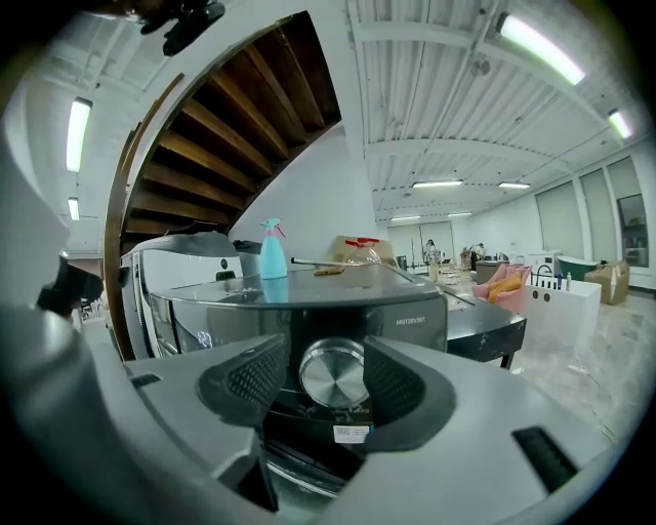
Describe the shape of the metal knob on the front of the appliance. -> The knob is round.
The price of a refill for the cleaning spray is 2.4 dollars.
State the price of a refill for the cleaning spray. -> 2.4 dollars
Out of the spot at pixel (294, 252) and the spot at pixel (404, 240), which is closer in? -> the spot at pixel (294, 252)
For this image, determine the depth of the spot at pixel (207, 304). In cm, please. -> 16 cm
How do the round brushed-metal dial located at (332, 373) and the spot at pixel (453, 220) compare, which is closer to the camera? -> the round brushed-metal dial located at (332, 373)
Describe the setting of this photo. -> It is a large, bright indoor space with white walls and a white ceiling.
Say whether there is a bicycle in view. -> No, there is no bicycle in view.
